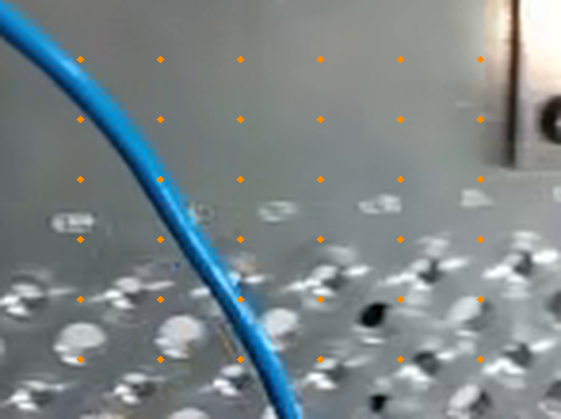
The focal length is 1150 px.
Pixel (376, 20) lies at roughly 22.1 cm from the camera.
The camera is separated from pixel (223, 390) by 23.2 cm.
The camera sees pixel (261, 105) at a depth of 22.2 cm.
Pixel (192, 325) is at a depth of 22.9 cm.
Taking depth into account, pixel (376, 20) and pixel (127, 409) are 9.1 cm apart.
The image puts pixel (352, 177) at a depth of 22.7 cm.
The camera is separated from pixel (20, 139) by 21.8 cm.
